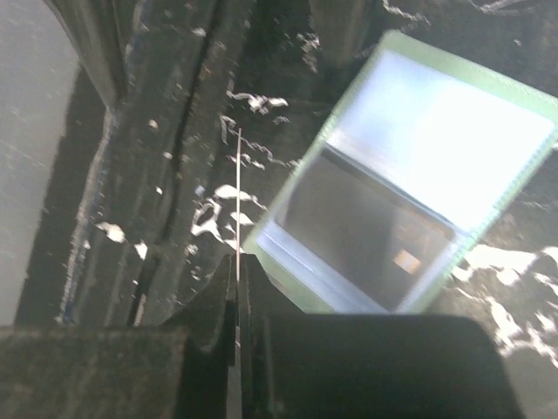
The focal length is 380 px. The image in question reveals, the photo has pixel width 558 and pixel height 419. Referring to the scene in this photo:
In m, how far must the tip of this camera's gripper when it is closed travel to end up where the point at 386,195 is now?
0.103

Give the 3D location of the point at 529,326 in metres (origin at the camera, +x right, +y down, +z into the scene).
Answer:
(0.121, 0.056, 0.192)

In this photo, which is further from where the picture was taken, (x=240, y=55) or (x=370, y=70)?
(x=240, y=55)

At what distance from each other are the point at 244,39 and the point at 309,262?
0.529 feet

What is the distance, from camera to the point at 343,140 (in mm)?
227

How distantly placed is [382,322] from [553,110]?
21.1cm

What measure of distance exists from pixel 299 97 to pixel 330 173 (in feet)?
0.184

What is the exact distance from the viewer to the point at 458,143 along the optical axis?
0.207 meters

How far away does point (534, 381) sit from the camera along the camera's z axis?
189 millimetres

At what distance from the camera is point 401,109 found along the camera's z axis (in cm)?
21.8

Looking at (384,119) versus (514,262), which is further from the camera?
(384,119)

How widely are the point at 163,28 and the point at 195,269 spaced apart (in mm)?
191

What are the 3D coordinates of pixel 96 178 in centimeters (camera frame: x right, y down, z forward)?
(-15.0, -2.5, 29.8)

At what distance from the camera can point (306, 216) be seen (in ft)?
0.756

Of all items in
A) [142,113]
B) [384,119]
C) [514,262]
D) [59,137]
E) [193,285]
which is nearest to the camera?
[514,262]

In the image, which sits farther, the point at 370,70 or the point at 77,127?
the point at 77,127

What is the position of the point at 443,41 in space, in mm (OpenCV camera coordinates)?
(91, -94, 220)

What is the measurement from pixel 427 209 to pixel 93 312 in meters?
0.253

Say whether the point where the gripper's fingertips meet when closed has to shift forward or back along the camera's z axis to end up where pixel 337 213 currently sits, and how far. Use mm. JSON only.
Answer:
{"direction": "forward", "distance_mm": 75}

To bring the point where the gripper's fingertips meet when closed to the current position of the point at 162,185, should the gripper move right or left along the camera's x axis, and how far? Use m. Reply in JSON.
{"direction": "left", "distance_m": 0.073}

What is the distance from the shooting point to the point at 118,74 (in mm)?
94

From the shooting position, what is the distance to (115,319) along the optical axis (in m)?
0.280

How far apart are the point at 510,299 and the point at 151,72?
0.281 metres

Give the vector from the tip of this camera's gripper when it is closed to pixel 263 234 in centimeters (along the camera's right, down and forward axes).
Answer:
(0.6, -0.5, 8.9)

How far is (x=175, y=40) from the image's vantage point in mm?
288

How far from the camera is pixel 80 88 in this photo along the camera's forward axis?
0.313 metres

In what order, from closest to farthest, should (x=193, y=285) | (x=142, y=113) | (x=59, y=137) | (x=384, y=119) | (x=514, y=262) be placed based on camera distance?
(x=514, y=262), (x=384, y=119), (x=193, y=285), (x=142, y=113), (x=59, y=137)
